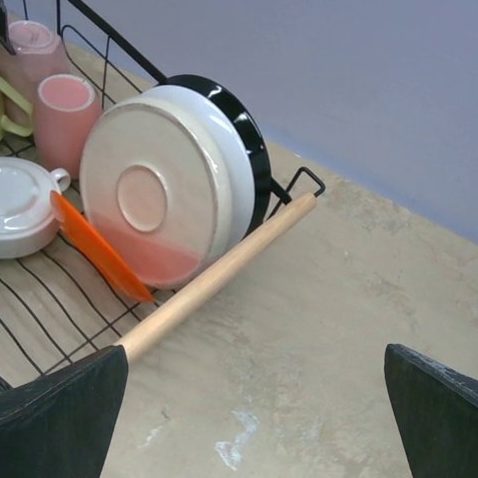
Hit the rack at (30, 312) sideways toward the nearest side edge of the frame. Which way is that, left or right?
A) left B) right
A
The white handled dish at (4, 224) should sit in the middle of the final image. Adding canvas is not allowed, only trimming: which side, right or left?
A) right B) left
A
Suppose you stand behind the camera facing the same way. Which shoulder, right or left, is the rack at (30, 312) farther from?
A) left B) right
B
